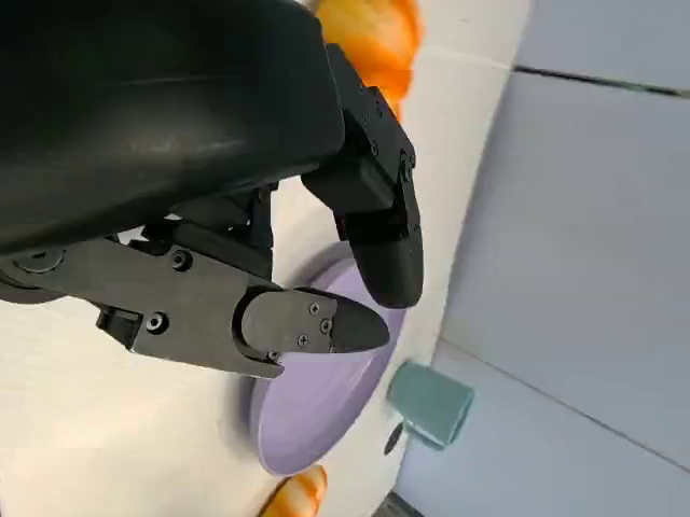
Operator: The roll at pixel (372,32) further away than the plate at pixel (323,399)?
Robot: No.
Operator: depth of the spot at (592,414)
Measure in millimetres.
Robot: Approximately 549 millimetres.
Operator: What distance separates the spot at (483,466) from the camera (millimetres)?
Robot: Its depth is about 685 millimetres.
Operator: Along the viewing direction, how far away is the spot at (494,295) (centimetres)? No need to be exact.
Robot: It's roughly 59 centimetres from the lens.
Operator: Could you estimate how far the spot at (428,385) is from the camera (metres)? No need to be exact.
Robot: Close to 0.54 metres.
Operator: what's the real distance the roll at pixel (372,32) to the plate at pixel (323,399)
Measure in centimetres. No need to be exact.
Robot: It's about 31 centimetres.
